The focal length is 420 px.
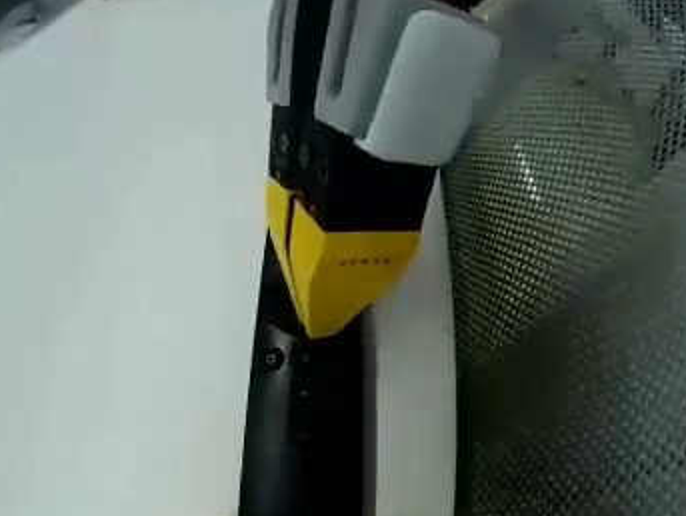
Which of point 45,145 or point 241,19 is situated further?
point 241,19

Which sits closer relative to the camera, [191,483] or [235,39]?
[191,483]

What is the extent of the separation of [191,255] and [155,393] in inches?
2.41

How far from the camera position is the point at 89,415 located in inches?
4.94

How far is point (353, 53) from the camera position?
7.2 centimetres

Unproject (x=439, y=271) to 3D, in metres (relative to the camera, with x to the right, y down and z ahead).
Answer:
(0.040, 0.005, 0.173)

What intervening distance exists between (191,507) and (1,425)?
0.292 ft

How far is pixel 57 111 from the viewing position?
0.795 feet

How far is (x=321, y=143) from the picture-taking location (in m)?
0.093

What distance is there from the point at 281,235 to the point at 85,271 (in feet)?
0.338

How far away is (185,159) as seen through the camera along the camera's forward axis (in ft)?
0.680

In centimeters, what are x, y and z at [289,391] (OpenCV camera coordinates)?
(-1.7, 4.1, 12.6)

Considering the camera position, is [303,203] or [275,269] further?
[275,269]

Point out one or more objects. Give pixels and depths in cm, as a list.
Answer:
- remote [297, 473]: 11.2 cm

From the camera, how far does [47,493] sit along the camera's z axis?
10.5 cm

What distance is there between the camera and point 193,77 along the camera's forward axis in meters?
0.260

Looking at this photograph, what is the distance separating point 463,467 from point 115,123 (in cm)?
26.3

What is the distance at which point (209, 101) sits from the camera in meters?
0.241
